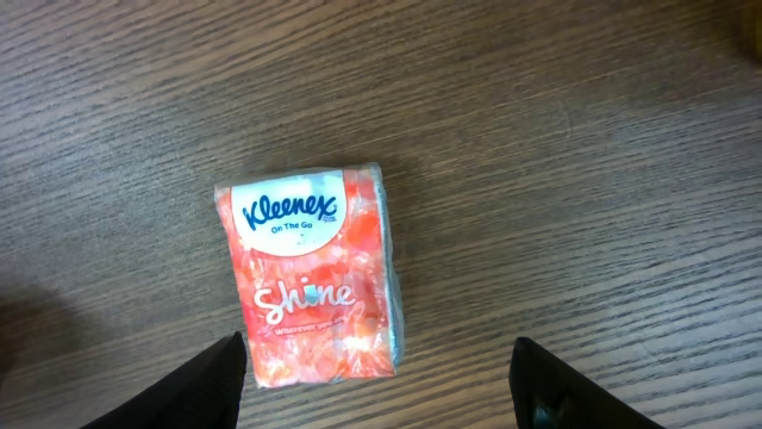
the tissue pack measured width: 5.3 centimeters
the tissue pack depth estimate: 12.7 centimeters
